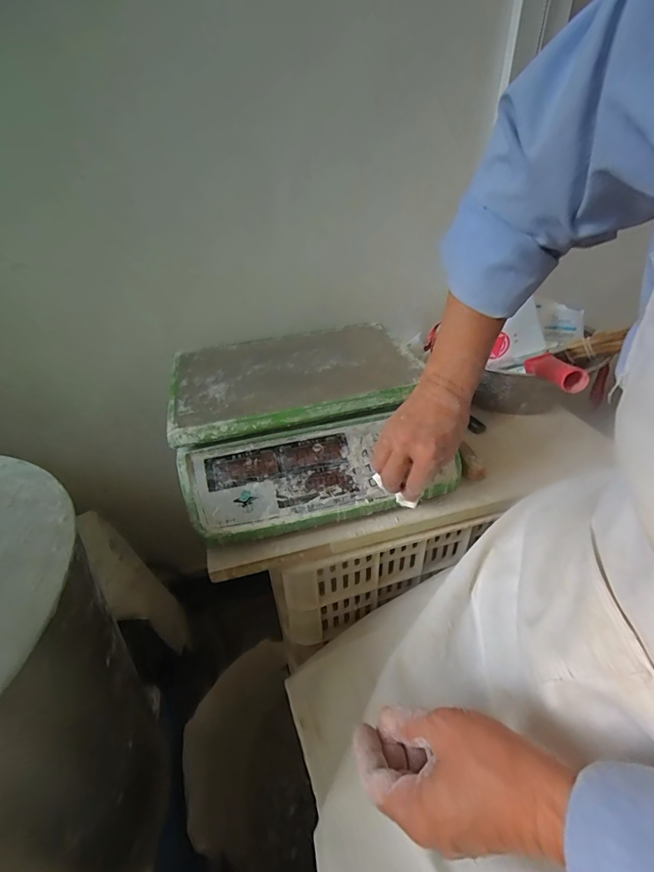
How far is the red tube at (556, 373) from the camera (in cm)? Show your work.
Edge pixels: (527, 359), (586, 387)
Actual size: about 8.0 cm
Size in the image = sqrt((586 - 527)^2 + (387 - 359)^2) = 65 px
Focal length: about 400 px
Distance = focal length * actual size / size in the image = 400 * 8.0 / 65 = 49.2 cm
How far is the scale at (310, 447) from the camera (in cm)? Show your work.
Edge pixels: (172, 366), (423, 366)
Actual size: about 32.4 cm
Size in the image = 423 - 172 = 251 px
Distance = focal length * actual size / size in the image = 400 * 32.4 / 251 = 51.6 cm
